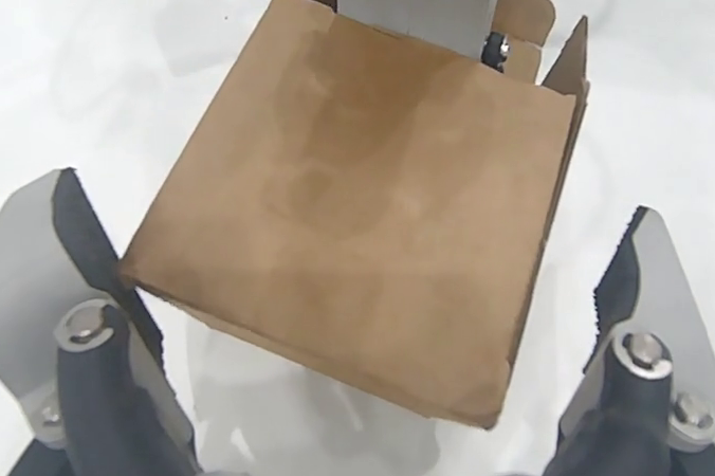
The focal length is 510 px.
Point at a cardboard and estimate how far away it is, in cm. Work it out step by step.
Location: (353, 211)
Endpoints: (216, 96), (547, 232)
Size in pixels = sqrt((547 - 216)^2 + (232 - 96)^2) = 358 px
Physical size ≈ 7.8 cm
Depth = focal length * physical size / size in pixels = 510 * 7.8 / 358 = 11.1 cm
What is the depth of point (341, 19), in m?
0.124
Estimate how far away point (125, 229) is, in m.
0.185
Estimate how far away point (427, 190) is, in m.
0.108
